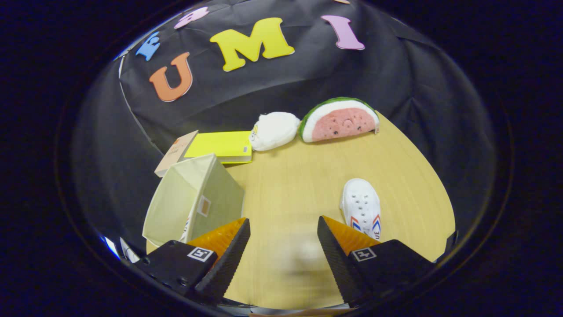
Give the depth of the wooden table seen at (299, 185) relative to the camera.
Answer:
38.4 cm
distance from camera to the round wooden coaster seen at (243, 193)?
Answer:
not in frame
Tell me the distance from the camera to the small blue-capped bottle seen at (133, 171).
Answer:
not in this picture
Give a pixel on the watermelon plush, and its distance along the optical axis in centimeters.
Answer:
(340, 119), 41.7 cm
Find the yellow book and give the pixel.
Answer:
(219, 145)
